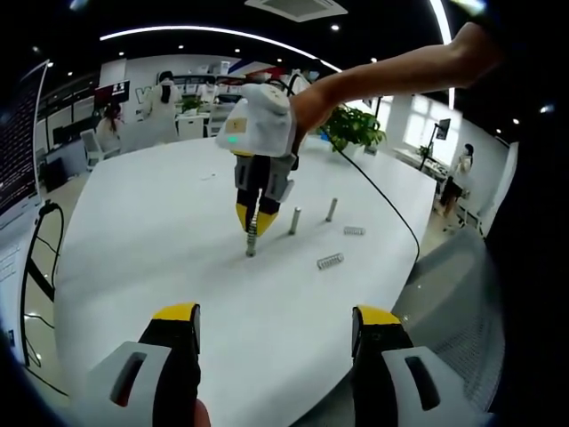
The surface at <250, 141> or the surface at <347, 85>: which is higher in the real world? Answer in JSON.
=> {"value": "surface at <347, 85>"}
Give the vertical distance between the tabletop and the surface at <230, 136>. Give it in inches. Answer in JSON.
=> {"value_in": 7.8}
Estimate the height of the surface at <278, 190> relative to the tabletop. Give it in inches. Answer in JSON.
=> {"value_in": 5.1}
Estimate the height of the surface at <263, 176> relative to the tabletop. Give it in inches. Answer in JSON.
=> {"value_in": 5.2}
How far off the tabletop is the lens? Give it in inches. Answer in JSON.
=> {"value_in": 9.2}
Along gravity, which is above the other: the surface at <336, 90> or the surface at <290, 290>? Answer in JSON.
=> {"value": "surface at <336, 90>"}
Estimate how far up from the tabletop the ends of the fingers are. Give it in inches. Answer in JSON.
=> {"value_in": 4.7}
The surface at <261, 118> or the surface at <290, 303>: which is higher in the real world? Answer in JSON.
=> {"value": "surface at <261, 118>"}
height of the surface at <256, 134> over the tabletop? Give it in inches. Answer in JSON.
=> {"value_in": 8.0}
